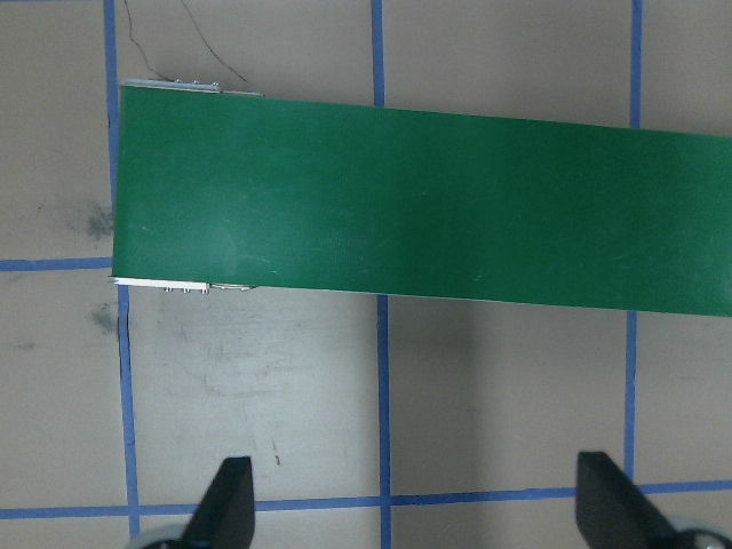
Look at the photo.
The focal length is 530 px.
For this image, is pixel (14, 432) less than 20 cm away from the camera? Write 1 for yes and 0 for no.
0

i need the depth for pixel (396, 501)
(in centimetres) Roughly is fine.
The camera depth at pixel (396, 501) is 51 cm.

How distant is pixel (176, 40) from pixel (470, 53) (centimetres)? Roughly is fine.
The distance separating pixel (470, 53) and pixel (176, 40) is roughly 27 cm.

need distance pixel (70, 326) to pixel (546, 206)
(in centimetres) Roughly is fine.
The 3D distance between pixel (70, 326) and pixel (546, 206) comes to 44 cm.

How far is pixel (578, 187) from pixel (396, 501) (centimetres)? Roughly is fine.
The real-world distance between pixel (578, 187) and pixel (396, 501) is approximately 34 cm.

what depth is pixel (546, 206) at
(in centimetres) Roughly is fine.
Looking through the camera, pixel (546, 206) is about 43 cm away.

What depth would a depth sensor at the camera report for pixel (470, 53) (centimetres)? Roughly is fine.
Pixel (470, 53) is at a depth of 49 cm.

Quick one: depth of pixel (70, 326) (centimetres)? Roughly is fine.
The distance between the camera and pixel (70, 326) comes out to 49 cm.

